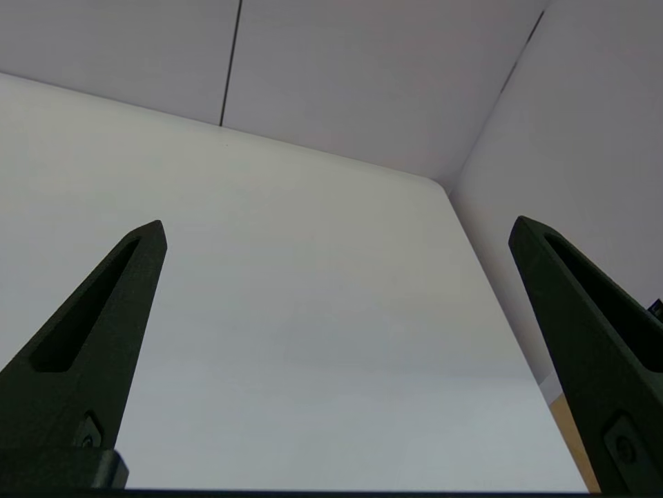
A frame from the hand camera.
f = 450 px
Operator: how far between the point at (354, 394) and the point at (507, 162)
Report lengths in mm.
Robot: 399 mm
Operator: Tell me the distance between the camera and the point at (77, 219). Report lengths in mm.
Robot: 392 mm
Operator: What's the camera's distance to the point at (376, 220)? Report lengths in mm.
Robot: 560 mm
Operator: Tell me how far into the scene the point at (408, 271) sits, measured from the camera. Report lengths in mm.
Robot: 487 mm
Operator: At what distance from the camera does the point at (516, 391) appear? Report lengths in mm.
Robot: 385 mm
